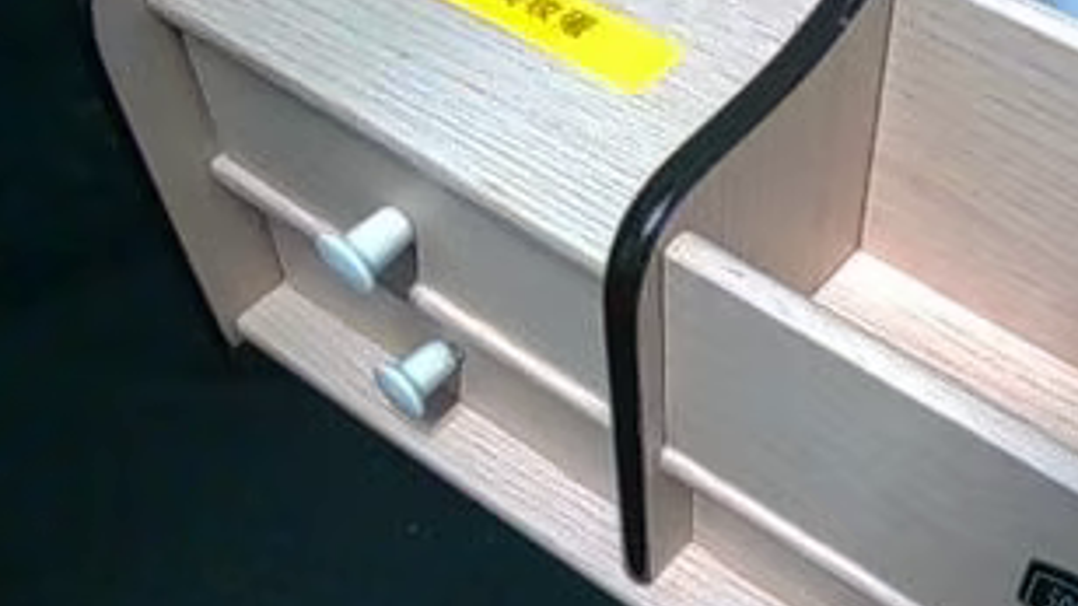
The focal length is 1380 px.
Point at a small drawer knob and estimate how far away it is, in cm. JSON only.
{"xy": [379, 239], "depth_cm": 22.6}
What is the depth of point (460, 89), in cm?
21.6
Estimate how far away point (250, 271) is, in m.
0.281
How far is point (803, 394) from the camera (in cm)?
19.0
